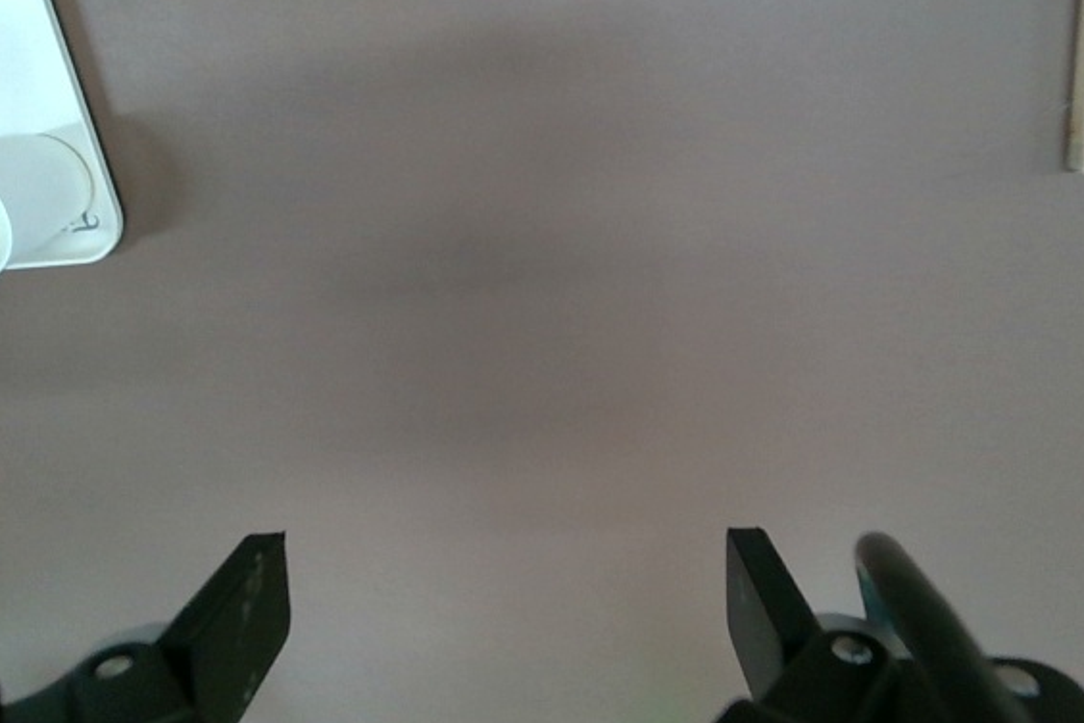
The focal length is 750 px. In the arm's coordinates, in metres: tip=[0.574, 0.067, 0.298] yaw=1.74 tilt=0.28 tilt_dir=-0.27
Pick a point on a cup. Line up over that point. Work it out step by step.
Cup: at (10, 191)
Spot straight below the gripper: (593, 187)
Gap right in the picture ~ -0.309 m
Gap up in the picture ~ 0.013 m
Picture right, in the arm's axes = (cos(yaw), sin(yaw)) = (cos(1.74), sin(1.74)) = (-0.168, 0.986)
Picture up, in the arm's axes = (-sin(yaw), cos(yaw)) = (-0.986, -0.168)
Move = gap right * picture right + gap up * picture up = -0.309 * (-0.168, 0.986) + 0.013 * (-0.986, -0.168) = (0.039, -0.307) m
New position = tip + move = (0.574, 0.067) + (0.039, -0.307) = (0.613, -0.240) m
Length of the move = sqrt(0.039**2 + (-0.307)**2) = 0.309 m
Lined up to begin with (within 0.02 m)? 0.309 >= 0.02, so no
